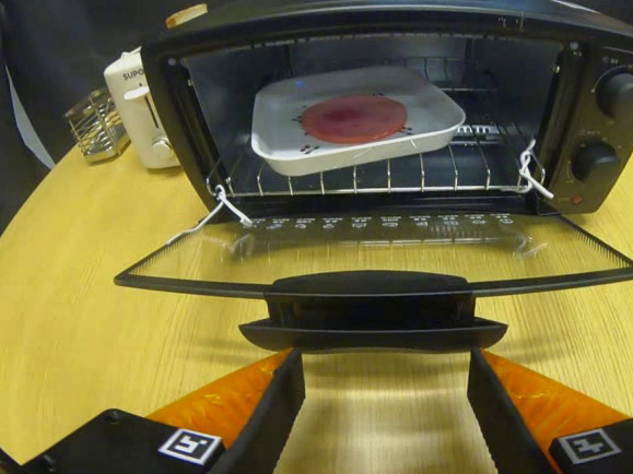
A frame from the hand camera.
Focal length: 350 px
Q1. distance from camera to point <107, 243> in centimeters?
A1. 28.0 cm

Q2. How much further from the lens than point <589, 86> is the white toaster @ <139, 108> in centimeters?
A2. 13.9 cm

Q3. Estimate the camera's range to the white square plate @ <354, 119>. (Unit: centimeters)
A3. 24.7 cm

Q4. How far from the camera would you say point <113, 161> is in centimeters?
A4. 37.6 cm

